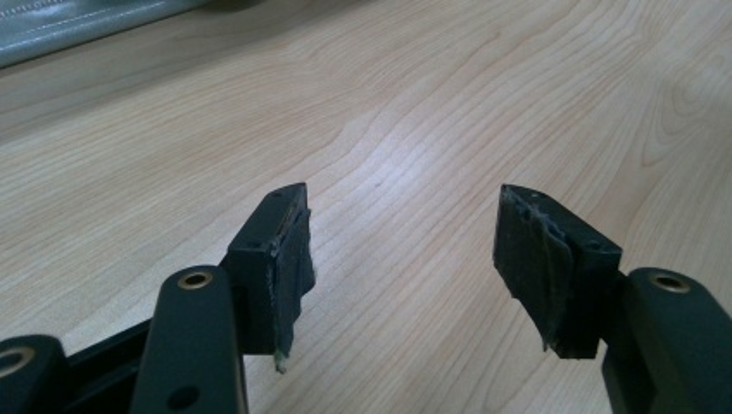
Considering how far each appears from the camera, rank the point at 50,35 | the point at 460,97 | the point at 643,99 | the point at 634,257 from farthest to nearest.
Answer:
1. the point at 643,99
2. the point at 460,97
3. the point at 634,257
4. the point at 50,35

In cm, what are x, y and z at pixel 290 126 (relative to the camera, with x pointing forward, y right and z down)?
(18.2, -3.6, -3.9)

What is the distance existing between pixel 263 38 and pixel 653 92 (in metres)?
0.277

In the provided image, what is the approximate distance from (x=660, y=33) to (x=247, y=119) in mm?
363

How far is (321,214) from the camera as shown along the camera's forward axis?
16.2 cm

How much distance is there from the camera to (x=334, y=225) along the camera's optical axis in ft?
0.527

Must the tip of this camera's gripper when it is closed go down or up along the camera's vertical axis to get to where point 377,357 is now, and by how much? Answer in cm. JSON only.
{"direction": "down", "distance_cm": 4.9}

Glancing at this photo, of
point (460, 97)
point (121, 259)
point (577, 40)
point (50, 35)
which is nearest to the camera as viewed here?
point (121, 259)

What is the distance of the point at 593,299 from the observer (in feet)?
0.237

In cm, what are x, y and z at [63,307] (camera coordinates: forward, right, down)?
(12.3, -10.0, 3.4)

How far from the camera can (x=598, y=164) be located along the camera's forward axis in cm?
21.9

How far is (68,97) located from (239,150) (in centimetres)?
7.7

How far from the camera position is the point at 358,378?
0.133 meters

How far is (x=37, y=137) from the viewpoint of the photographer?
15.0 cm

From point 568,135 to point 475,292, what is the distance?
0.129 metres

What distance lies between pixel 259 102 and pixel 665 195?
23.6 centimetres

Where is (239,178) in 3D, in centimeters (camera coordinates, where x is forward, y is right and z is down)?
(16.1, -5.4, -1.2)

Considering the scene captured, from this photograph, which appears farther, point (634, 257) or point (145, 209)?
point (634, 257)

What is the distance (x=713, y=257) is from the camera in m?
0.203

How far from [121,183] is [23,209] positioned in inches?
1.27

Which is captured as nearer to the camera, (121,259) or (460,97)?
(121,259)

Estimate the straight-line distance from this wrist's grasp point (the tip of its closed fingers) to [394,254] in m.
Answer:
0.050

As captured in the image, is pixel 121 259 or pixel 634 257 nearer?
pixel 121 259

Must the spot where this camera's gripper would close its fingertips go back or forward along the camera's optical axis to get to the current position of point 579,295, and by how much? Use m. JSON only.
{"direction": "back", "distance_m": 0.040}

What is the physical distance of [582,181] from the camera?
208 mm

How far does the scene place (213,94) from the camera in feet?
0.595

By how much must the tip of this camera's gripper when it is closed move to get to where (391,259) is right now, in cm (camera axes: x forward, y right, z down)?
(4.6, 0.1, 1.6)
